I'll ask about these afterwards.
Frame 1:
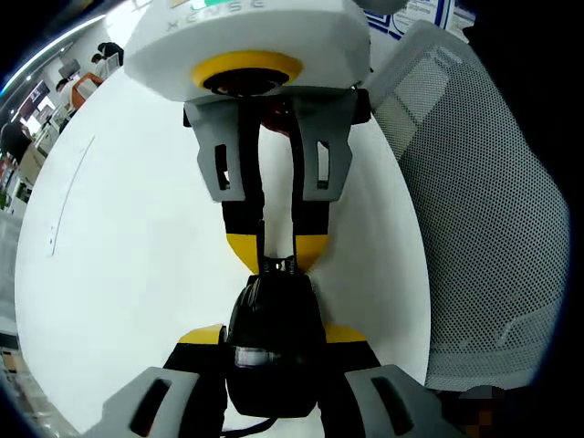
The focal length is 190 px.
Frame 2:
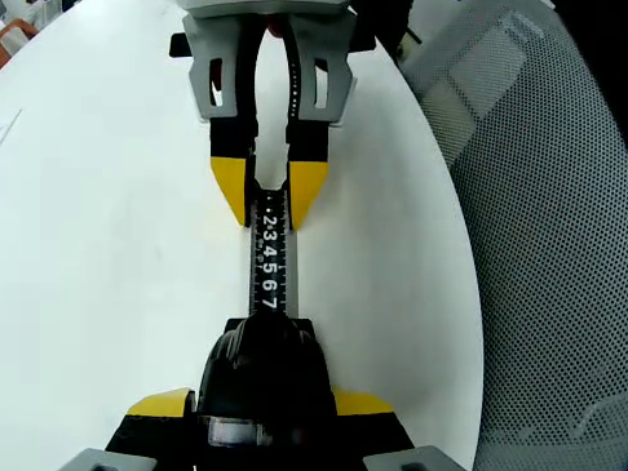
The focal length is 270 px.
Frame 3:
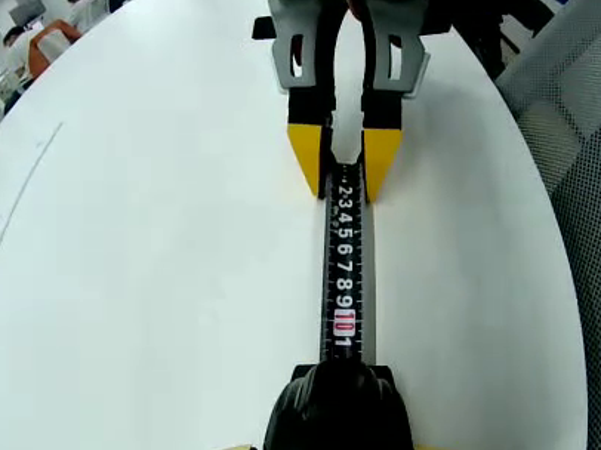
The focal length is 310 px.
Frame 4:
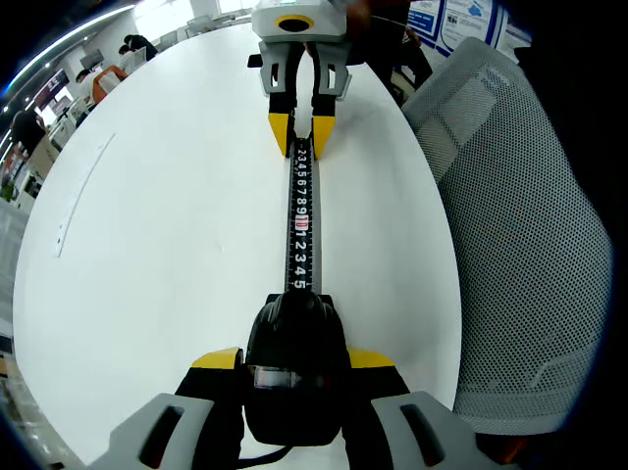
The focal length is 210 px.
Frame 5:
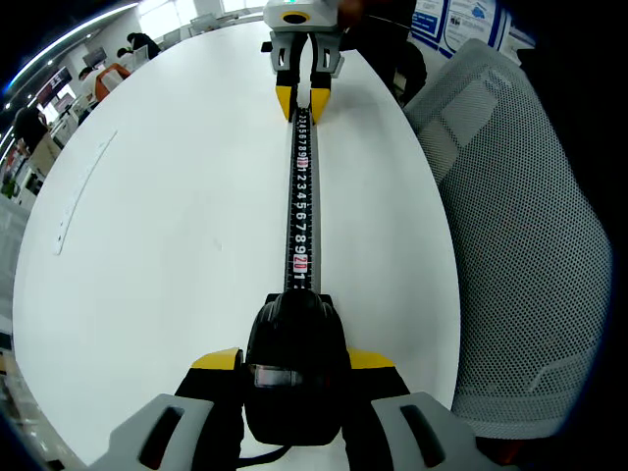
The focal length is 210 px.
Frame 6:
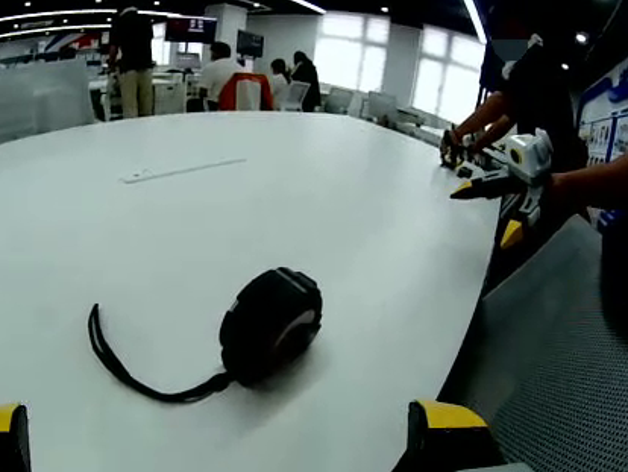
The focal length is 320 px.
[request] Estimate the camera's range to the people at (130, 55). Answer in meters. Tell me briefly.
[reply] 2.485 metres, roughly.
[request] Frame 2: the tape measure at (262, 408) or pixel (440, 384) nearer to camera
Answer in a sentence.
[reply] The tape measure at (262, 408) sits closer.
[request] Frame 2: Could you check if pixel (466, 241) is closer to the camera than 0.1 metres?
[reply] No
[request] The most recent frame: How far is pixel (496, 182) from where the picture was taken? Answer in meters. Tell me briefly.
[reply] Estimated at 0.470 metres.
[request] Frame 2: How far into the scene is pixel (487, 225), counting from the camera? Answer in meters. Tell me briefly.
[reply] Roughly 0.206 metres from the viewpoint.
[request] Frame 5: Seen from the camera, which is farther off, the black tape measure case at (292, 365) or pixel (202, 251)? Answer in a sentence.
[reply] Pixel (202, 251), it's more distant.
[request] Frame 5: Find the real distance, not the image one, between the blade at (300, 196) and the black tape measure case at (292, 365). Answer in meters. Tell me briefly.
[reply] About 0.146 metres, straight-line.
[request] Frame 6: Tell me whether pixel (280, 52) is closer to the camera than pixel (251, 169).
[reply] No
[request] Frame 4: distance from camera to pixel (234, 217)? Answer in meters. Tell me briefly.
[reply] About 0.188 metres.
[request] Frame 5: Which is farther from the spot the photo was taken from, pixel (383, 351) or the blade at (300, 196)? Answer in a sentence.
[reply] That would be the blade at (300, 196).
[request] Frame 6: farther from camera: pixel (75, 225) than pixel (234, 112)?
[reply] No
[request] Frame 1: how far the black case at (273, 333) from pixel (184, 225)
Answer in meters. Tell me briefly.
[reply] ~0.149 metres
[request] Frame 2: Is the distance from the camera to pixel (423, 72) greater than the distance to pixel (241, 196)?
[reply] Yes
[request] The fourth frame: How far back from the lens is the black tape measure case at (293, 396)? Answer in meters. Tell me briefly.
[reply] 0.066 metres.
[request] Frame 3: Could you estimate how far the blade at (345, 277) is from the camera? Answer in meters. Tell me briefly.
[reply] 0.169 metres from the camera.
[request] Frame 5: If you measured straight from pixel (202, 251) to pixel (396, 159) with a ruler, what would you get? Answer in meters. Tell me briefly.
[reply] Just about 0.231 metres.
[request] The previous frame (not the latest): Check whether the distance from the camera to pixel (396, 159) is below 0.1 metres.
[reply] No
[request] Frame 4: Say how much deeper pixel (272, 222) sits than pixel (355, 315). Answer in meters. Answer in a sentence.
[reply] Pixel (272, 222) is 0.027 metres farther back.
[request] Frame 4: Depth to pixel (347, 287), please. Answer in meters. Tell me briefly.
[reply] Approximately 0.165 metres.
